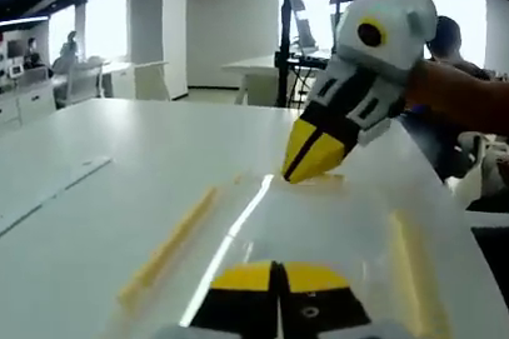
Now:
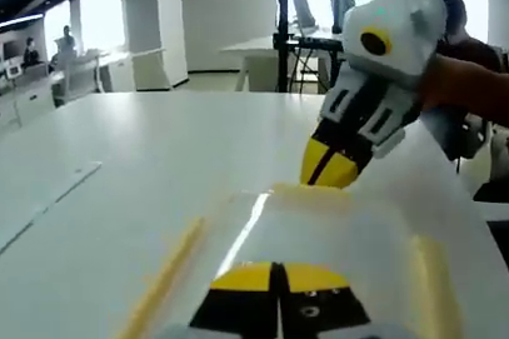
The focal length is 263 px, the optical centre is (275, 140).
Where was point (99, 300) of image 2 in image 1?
[107, 273]
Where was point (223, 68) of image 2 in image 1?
[223, 85]
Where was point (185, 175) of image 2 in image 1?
[191, 172]
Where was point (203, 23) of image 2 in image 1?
[205, 39]
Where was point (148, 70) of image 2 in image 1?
[149, 82]
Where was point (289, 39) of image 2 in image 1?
[290, 57]
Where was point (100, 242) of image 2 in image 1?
[110, 223]
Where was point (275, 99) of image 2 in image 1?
[274, 112]
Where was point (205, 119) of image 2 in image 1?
[209, 127]
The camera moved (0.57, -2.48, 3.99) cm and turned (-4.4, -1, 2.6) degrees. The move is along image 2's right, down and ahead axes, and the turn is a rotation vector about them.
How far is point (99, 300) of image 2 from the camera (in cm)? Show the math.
Match in image 1: (107, 273)
Lens distortion: too large to triangulate
Depth ~ 16.4 cm
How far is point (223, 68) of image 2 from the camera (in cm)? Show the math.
Match in image 1: (223, 85)
Lens distortion: small
Corrected for the turn = (223, 85) rotated by (4.4, 1, -2.6) degrees = (224, 66)
Parallax in y = 66 - 68 = -2 px, too small to triangulate
Depth ~ 487.2 cm
